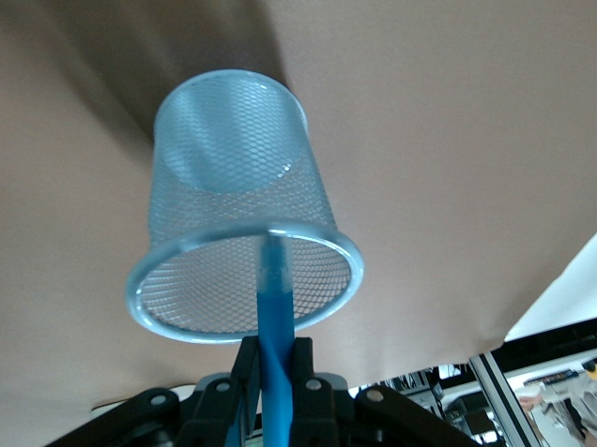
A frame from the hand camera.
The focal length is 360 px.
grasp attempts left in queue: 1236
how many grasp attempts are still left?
1236 attempts
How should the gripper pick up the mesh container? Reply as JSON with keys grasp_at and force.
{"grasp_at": "rim, one finger inside and one outside", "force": "light, the mesh wall may bend"}
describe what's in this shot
A light blue mesh cup lies on its side on a plain beige surface, with a black gripper and a blue finger reaching toward its open end and some cluttered equipment at the lower right.
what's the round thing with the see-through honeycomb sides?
a blue mesh cup or basket
Estimate, in the real 3D scene, the distance from point (440, 358) to the blue cup at (243, 246). Use a full sentence.
A straight line from point (440, 358) to the blue cup at (243, 246) would be 64.7 centimeters long.
